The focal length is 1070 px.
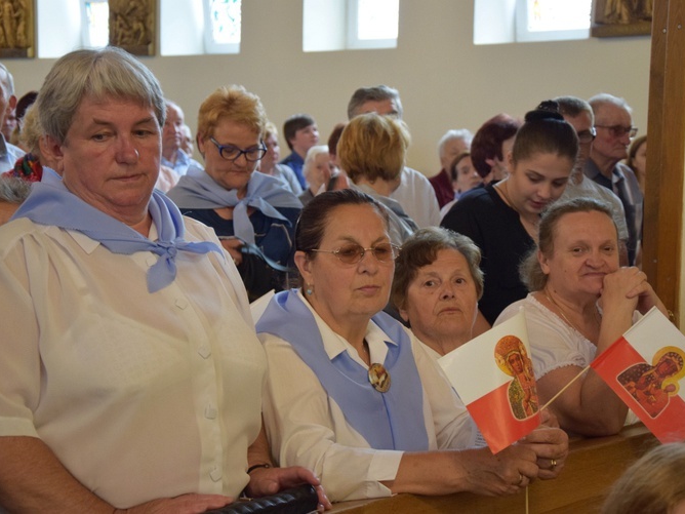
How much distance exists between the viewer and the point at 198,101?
38.5 ft

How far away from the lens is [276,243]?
4217mm

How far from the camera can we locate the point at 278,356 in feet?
8.96

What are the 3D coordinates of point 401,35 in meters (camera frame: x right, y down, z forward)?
(0.57, -2.14, 10.28)

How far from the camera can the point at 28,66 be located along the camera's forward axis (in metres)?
12.9

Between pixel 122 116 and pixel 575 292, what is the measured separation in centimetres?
171

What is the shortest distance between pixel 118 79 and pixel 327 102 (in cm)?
870

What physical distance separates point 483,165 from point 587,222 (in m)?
1.93

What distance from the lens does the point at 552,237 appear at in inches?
137

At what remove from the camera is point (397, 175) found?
4494 mm

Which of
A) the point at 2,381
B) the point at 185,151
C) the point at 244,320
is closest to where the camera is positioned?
the point at 2,381

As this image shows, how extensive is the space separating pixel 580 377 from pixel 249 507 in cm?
145

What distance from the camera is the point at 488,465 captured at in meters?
2.51

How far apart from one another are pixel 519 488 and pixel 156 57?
33.5ft

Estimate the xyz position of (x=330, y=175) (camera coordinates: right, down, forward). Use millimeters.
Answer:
(-55, -378, 4969)

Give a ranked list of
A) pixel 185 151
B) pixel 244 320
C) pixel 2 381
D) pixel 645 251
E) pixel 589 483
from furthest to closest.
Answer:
pixel 185 151 > pixel 645 251 > pixel 589 483 > pixel 244 320 > pixel 2 381

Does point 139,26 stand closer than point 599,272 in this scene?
No

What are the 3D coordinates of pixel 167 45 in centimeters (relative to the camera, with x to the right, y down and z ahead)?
(-197, -237, 1200)

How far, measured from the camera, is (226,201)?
418 cm

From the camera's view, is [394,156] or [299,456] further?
[394,156]

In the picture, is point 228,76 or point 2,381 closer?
point 2,381

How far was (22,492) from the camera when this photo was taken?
2050 millimetres
